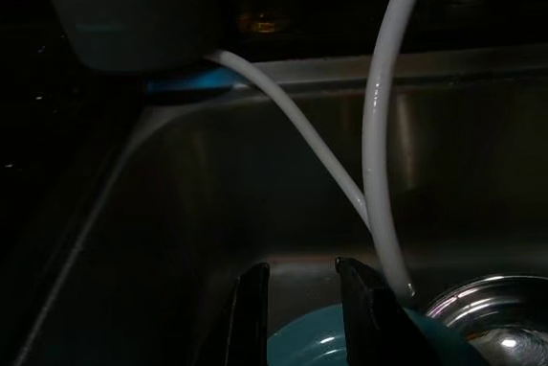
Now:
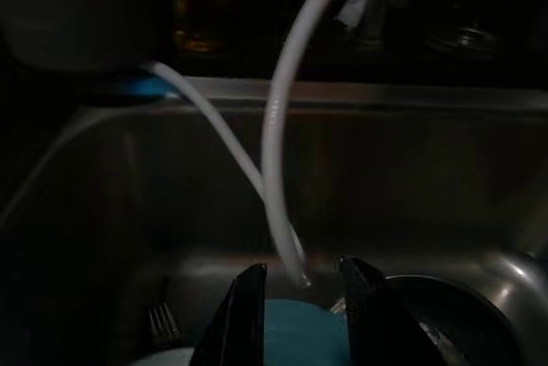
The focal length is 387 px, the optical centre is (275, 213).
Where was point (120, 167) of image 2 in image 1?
[192, 168]
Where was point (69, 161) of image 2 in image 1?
[141, 167]
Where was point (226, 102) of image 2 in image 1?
[299, 87]
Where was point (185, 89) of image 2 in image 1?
[253, 77]
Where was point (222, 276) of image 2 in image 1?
[298, 275]
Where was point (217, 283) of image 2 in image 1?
[295, 283]
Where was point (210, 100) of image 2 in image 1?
[282, 86]
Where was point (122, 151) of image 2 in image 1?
[193, 151]
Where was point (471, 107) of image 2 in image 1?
out of view
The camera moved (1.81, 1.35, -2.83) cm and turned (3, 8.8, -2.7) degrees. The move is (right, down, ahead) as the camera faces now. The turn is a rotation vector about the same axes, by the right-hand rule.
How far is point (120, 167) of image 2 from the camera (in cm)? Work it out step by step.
Same point in image 1: (192, 168)
Lens distortion: small
Without the rotation = (192, 168) rotated by (-3, -8.8, 2.7) degrees = (130, 181)
Parallax in y = 181 - 167 = 14 px
Pixels from centre = 181 - 213 = -32 px
Depth = (focal length * move down - pixels from centre * move ahead) / parallax = (387 * 1.35 - (-32) * (-2.83)) / 14 = (522.45 - 90.56) / 14 = 431.89 / 14 = 30.8 cm
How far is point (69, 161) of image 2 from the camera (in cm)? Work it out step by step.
Same point in image 1: (141, 167)
Lens distortion: small
Without the rotation = (141, 167) rotated by (-3, -8.8, 2.7) degrees = (73, 177)
Parallax in y = 177 - 161 = 16 px
Pixels from centre = 177 - 213 = -36 px
Depth = (focal length * move down - pixels from centre * move ahead) / parallax = (387 * 1.35 - (-36) * (-2.83)) / 16 = (522.45 - 101.88) / 16 = 420.57 / 16 = 26.3 cm
